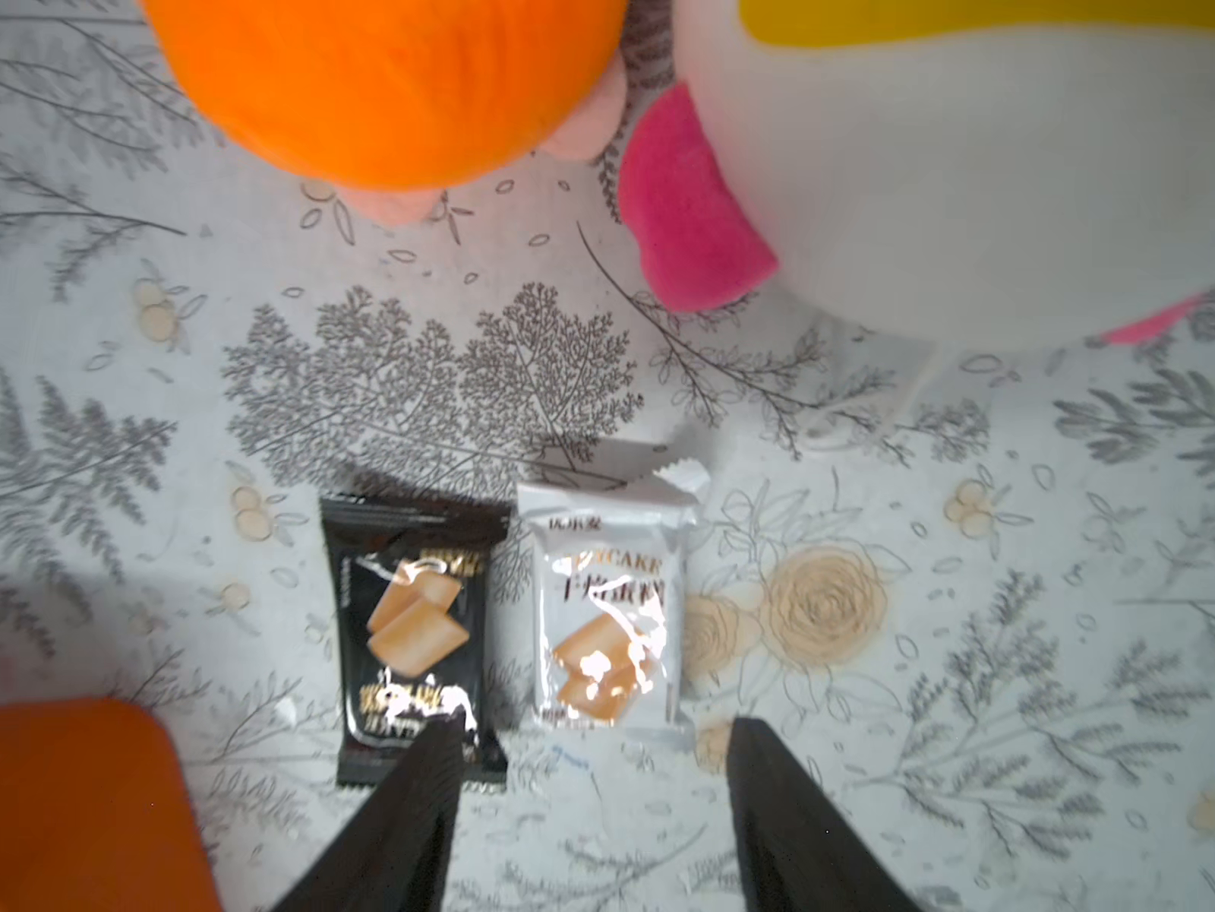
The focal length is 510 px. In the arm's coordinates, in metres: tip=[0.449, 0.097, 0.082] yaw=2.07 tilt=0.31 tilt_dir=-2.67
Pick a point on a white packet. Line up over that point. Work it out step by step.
White packet: at (604, 536)
Going straight down, the gripper lands at: (597, 618)
Offset right in the image ≈ 0.002 m
Offset up in the image ≈ 0.022 m
Image right, in the arm's axes = (cos(yaw), sin(yaw)) = (cos(2.07), sin(2.07)) = (-0.479, 0.878)
Image up, in the arm's axes = (-sin(yaw), cos(yaw)) = (-0.878, -0.479)
Move = offset right × image right + offset up × image up = 0.002 × (-0.479, 0.878) + 0.022 × (-0.878, -0.479) = (-0.020, -0.009) m
New position = tip + move = (0.449, 0.097) + (-0.020, -0.009) = (0.429, 0.088) m
Distance to move = √((-0.020)² + (-0.009)²) = 0.022 m
Lined up before moving (within 0.02 m)? 0.022 ≥ 0.02, so no
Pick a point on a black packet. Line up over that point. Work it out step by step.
Black packet: at (392, 539)
Going straight down, the gripper lands at: (597, 618)
Offset right in the image ≈ -0.059 m
Offset up in the image ≈ 0.020 m
Image right, in the arm's axes = (cos(yaw), sin(yaw)) = (cos(2.07), sin(2.07)) = (-0.479, 0.878)
Image up, in the arm's axes = (-sin(yaw), cos(yaw)) = (-0.878, -0.479)
Move = offset right × image right + offset up × image up = -0.059 × (-0.479, 0.878) + 0.020 × (-0.878, -0.479) = (0.011, -0.061) m
New position = tip + move = (0.449, 0.097) + (0.011, -0.061) = (0.460, 0.036) m
Distance to move = √(0.011² + (-0.061)²) = 0.062 m
Lined up before moving (within 0.02 m)? 0.062 ≥ 0.02, so no
